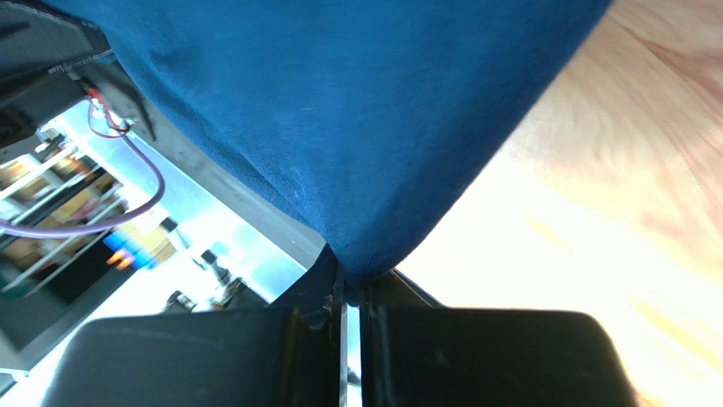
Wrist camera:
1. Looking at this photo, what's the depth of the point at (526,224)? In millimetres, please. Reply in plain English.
Seen from the camera, the point at (526,224) lies at a depth of 150 mm.
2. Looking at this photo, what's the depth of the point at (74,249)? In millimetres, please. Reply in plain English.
Seen from the camera, the point at (74,249) lies at a depth of 4071 mm.
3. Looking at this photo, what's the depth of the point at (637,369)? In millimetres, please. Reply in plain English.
Seen from the camera, the point at (637,369) lies at a depth of 177 mm.
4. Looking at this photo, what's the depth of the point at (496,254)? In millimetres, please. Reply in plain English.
Seen from the camera, the point at (496,254) lies at a depth of 178 mm.
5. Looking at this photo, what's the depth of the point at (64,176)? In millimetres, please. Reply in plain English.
Seen from the camera, the point at (64,176) lies at a depth of 3787 mm.
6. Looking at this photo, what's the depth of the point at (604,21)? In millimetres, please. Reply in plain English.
Seen from the camera, the point at (604,21) lies at a depth of 85 mm.
